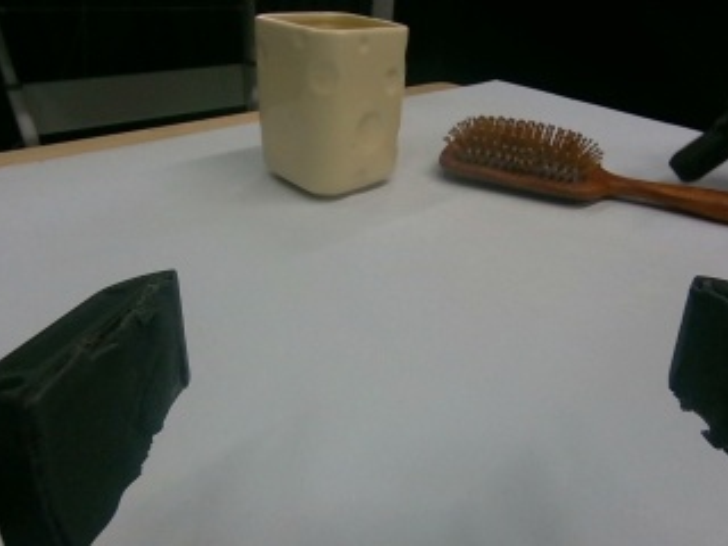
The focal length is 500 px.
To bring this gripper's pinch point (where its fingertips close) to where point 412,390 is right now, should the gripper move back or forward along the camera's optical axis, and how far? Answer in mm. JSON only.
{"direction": "forward", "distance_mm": 93}

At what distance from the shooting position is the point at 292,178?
0.361 m

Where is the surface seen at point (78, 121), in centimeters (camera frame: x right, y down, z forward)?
(-89.7, -47.7, 158.0)

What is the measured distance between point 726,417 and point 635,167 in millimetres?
434

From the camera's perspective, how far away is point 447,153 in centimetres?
38.8

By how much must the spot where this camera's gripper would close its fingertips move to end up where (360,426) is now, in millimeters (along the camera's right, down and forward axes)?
(-15, 51, 77)

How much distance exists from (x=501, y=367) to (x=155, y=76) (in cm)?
174.6

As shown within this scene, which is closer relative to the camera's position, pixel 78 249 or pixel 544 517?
pixel 544 517

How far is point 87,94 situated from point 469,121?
1.556 meters

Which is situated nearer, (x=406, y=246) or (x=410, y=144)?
(x=406, y=246)

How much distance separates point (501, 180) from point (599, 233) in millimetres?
82

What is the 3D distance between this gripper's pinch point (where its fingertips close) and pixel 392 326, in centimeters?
12.9

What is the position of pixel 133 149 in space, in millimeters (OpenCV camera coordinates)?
(-197, -106, 429)

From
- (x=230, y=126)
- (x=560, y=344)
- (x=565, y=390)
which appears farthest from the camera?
(x=230, y=126)

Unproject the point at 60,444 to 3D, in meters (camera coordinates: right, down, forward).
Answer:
(-0.037, 0.021, 0.061)

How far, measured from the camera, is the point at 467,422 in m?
0.194

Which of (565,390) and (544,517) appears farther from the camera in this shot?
(565,390)

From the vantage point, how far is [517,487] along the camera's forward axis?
0.170m

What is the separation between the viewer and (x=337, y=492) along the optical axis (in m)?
0.167

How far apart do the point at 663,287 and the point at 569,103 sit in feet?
1.401

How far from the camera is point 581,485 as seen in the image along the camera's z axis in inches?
6.73

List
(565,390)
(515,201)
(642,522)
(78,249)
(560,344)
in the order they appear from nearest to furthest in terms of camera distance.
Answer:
(642,522), (565,390), (560,344), (78,249), (515,201)

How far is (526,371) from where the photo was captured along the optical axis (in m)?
0.218

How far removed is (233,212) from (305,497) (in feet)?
0.715

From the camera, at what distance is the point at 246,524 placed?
15.6cm

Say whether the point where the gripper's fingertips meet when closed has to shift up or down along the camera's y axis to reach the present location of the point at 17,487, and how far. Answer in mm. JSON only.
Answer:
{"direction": "down", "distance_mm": 18}

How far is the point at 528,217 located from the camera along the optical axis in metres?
0.350
